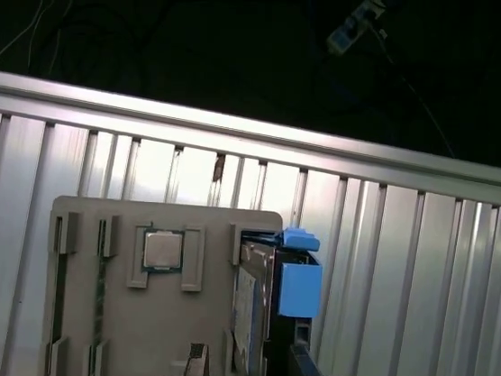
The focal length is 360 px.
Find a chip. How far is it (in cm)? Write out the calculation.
Pixel: (162, 250)
Opposite edges: (161, 270), (163, 231)
Size in the image = sqrt((163 - 161)^2 + (270 - 231)^2) = 39 px
True size ≈ 3.4 cm
Distance = focal length * true size / size in the image = 360 * 3.4 / 39 = 31.4 cm
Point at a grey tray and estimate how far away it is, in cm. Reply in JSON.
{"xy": [176, 334], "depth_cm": 32.1}
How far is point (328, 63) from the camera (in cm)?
121.1
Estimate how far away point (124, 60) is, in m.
1.168
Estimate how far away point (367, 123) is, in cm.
121.8
